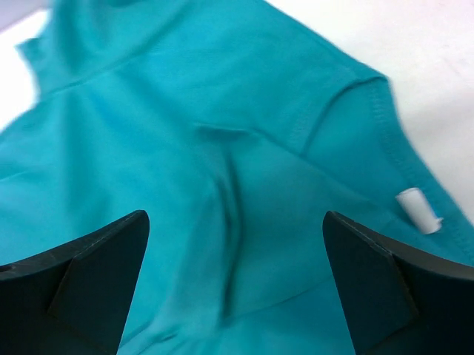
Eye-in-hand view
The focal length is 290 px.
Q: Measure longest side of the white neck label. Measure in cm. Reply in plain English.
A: It measures roughly 2.9 centimetres.
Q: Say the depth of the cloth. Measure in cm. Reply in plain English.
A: Around 20.1 centimetres.
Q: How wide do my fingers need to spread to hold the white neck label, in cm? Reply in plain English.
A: Maybe 1.5 centimetres.
